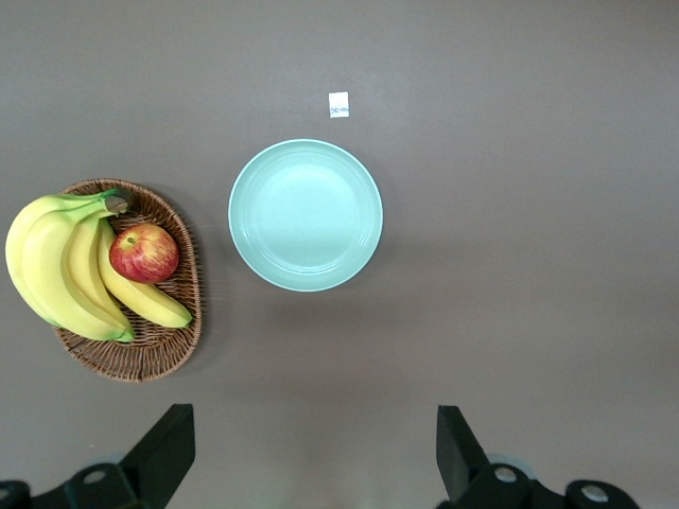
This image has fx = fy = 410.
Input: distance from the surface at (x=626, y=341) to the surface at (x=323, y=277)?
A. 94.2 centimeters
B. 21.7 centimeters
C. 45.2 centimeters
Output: C. 45.2 centimeters
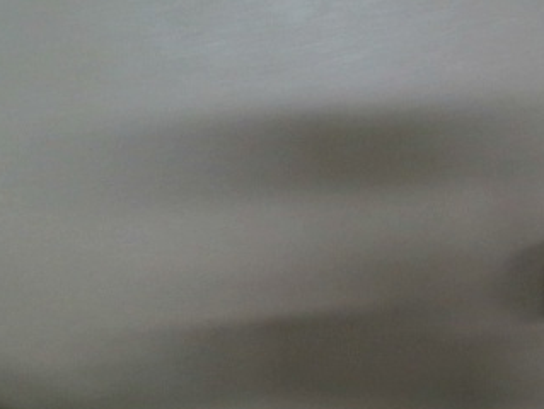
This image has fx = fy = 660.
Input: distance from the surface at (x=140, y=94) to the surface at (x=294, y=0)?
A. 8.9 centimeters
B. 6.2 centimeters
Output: B. 6.2 centimeters
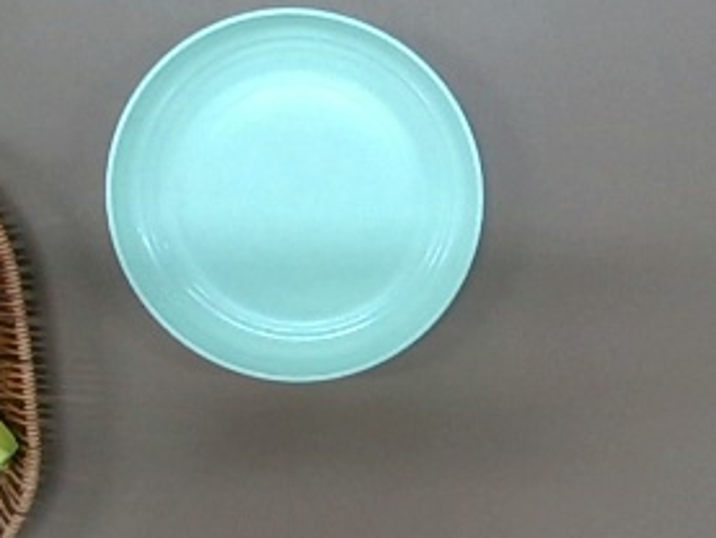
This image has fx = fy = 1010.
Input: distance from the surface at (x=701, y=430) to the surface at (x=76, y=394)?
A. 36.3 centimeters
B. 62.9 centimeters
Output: A. 36.3 centimeters
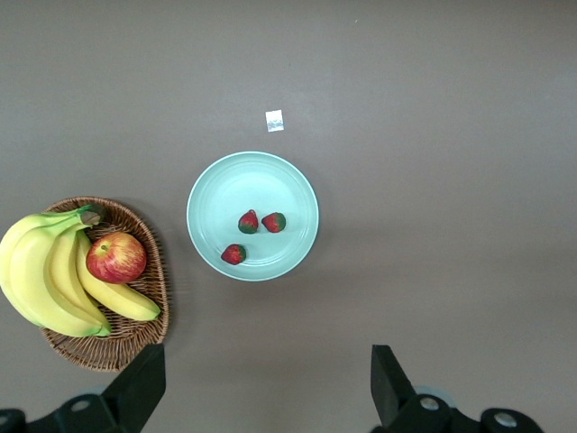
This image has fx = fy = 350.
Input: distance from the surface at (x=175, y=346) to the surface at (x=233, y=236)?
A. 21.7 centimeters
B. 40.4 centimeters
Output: A. 21.7 centimeters
